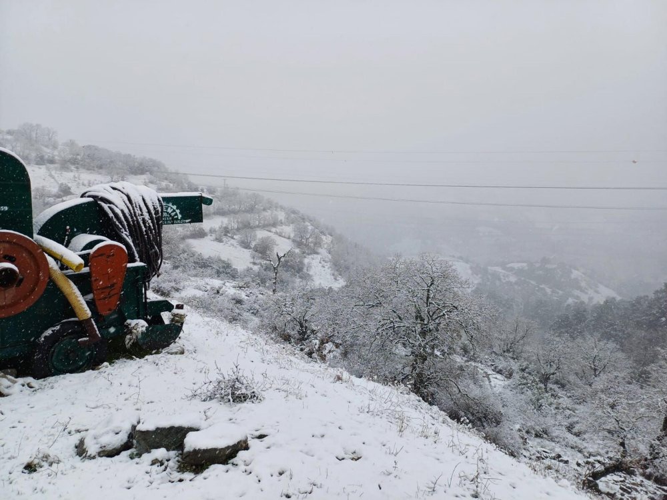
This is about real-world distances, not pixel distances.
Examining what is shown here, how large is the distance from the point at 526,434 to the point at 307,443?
2126 cm

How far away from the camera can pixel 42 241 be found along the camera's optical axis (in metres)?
4.68

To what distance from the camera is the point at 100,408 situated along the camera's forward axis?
4.30 meters

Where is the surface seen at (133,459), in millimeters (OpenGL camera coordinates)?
(-2219, -2330, -3531)

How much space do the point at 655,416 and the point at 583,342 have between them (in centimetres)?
2188

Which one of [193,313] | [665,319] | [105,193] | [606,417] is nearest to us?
[105,193]

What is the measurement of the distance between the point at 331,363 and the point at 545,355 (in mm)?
27829

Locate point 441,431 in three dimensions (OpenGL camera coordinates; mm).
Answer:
(1898, -3182, -5566)

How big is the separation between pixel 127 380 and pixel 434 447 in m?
4.77

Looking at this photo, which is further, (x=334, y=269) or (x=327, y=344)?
(x=334, y=269)

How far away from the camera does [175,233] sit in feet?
143

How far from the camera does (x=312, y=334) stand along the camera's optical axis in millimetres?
21219

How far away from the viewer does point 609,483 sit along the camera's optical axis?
14180 mm

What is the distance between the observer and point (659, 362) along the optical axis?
2862 centimetres

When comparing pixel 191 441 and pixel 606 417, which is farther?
pixel 606 417

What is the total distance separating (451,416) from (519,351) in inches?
1033

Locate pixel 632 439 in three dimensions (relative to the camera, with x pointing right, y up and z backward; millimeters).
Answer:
(16658, -10567, -17703)

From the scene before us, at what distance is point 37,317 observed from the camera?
471cm

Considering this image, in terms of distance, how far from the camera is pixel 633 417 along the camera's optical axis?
17.9m

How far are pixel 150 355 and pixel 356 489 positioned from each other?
176 inches

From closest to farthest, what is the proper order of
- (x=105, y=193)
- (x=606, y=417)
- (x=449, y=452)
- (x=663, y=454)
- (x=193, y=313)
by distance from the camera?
(x=449, y=452) < (x=105, y=193) < (x=193, y=313) < (x=663, y=454) < (x=606, y=417)

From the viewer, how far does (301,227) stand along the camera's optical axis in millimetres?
70125

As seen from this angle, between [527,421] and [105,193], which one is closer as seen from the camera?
[105,193]
